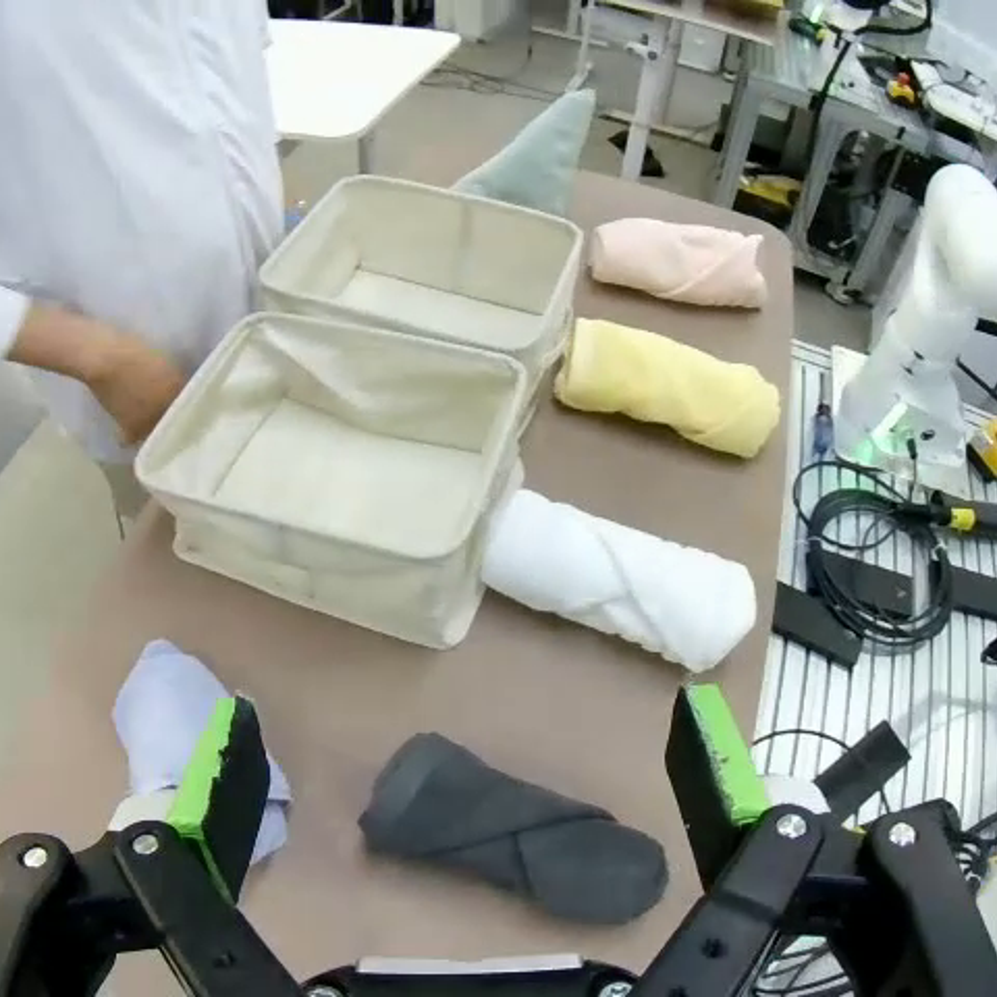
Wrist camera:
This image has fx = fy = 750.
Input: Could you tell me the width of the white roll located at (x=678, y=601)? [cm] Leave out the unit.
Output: 8.5
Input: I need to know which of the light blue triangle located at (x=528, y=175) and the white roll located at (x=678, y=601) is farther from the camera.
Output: light blue triangle
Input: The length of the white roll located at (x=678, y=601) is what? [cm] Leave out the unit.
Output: 22.2
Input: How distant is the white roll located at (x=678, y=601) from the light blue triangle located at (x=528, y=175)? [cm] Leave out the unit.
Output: 59.8
